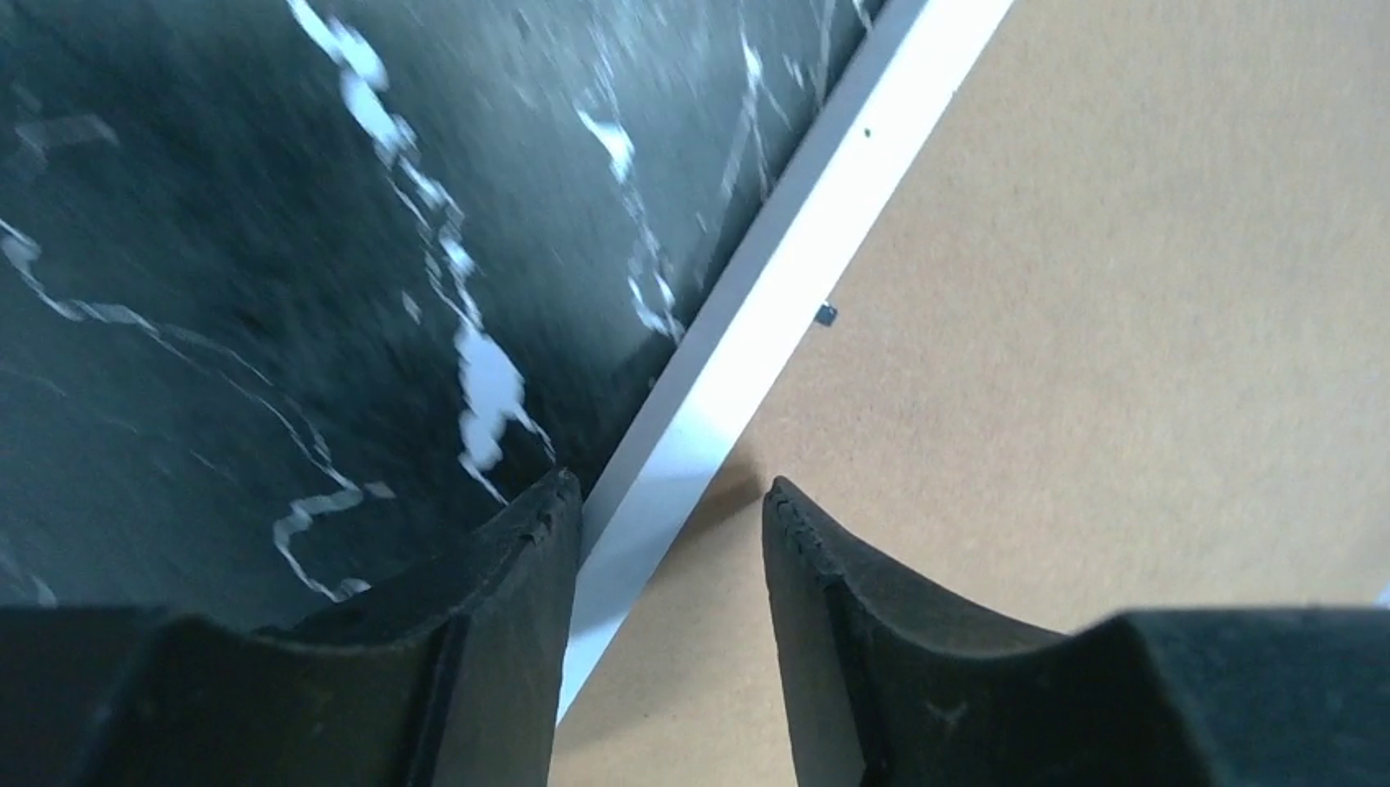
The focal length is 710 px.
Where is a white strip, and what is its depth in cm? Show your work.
Position in the image: (928, 36)
Opposite edges: (703, 307), (788, 360)
Apparent size = √((788 − 703)² + (360 − 307)²) = 100 px
Physical size ≈ 2.0 cm
Depth = focal length × physical size ÷ apparent size = 710 × 2.0 ÷ 100 = 14.2 cm
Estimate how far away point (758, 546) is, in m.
0.169
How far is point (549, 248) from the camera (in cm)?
13.2
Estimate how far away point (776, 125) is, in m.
0.139
